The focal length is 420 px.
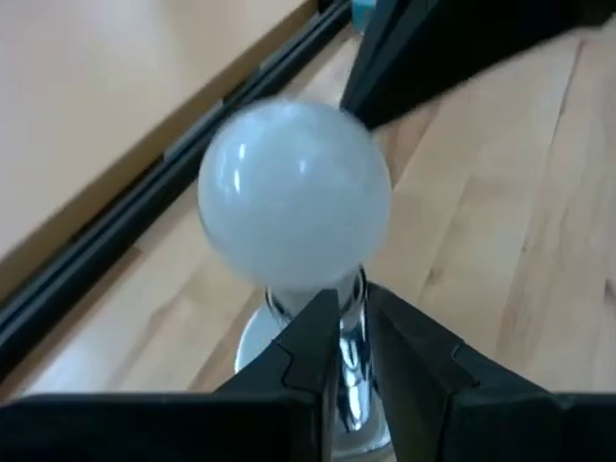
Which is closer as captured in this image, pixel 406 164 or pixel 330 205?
pixel 330 205

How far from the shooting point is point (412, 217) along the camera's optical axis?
0.281 m

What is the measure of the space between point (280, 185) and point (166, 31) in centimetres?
51.3

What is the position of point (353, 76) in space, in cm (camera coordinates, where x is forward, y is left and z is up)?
(13.6, -1.5, 5.1)

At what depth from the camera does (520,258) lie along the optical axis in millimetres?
248

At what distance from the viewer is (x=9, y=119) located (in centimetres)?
42.9

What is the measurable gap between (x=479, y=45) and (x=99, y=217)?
318 millimetres

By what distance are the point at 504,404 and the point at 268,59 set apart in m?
0.490

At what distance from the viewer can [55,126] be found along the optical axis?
0.409 m

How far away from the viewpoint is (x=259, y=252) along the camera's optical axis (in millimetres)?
105

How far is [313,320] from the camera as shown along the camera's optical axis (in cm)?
8.3

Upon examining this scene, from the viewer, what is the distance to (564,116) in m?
0.328

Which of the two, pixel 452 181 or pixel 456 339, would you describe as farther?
pixel 452 181

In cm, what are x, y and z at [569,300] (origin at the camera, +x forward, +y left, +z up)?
(22.6, -14.6, -3.9)

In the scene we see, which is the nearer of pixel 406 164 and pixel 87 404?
pixel 87 404

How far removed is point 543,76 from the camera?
36.7 cm

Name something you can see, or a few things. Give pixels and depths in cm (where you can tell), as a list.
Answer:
- lightbulb (293, 193): 10.3 cm
- socket (344, 384)

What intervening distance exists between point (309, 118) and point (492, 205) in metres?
0.210
